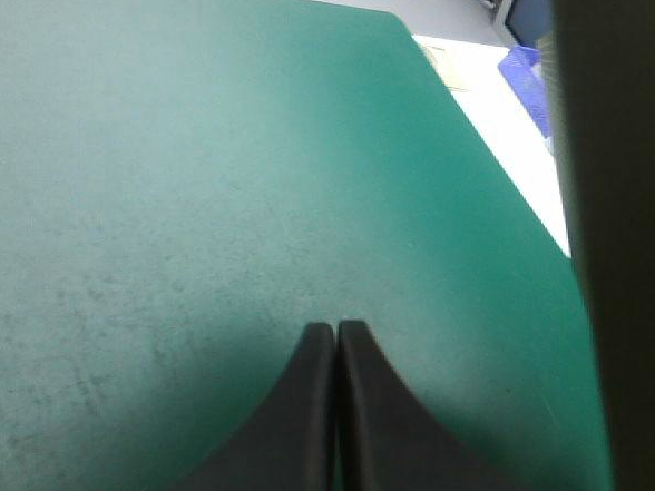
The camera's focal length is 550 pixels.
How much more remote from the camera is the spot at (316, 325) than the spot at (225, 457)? 4.3 centimetres
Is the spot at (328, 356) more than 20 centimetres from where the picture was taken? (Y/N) N
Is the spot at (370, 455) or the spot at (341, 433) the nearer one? the spot at (370, 455)
